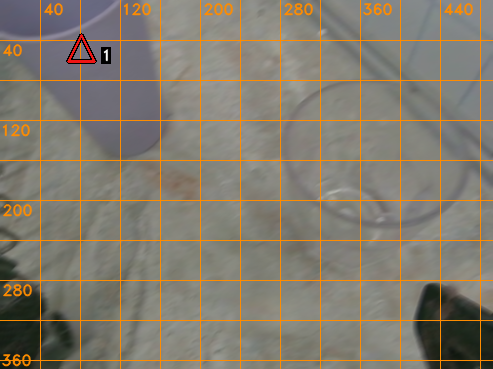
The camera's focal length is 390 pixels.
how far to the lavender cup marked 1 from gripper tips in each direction Left by 0.077 metres / up by 0.041 metres / forward by 0.135 metres
